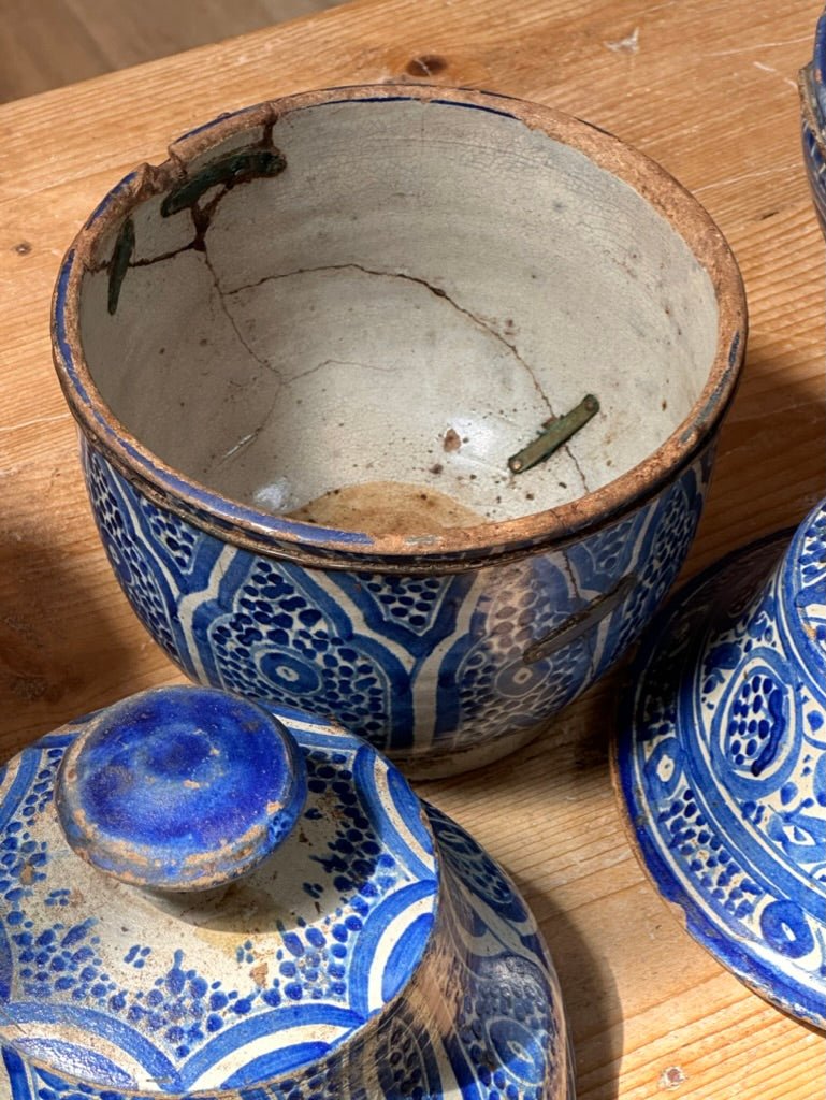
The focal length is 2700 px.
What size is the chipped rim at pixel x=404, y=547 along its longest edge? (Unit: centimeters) It comes to about 22.0 cm.
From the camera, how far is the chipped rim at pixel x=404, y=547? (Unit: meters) 0.825 m or so.
